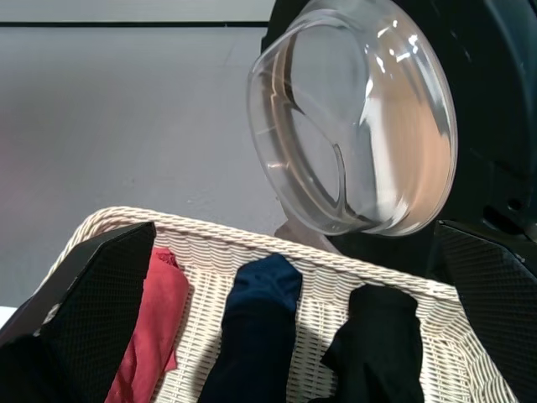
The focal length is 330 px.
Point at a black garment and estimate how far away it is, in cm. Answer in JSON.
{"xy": [373, 354], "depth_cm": 29.7}
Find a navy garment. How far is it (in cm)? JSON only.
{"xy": [248, 373], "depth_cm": 28.3}
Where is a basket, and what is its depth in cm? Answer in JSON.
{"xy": [459, 373], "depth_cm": 34.6}
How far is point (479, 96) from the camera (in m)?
0.252
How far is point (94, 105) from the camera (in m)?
1.359
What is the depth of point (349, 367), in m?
0.300
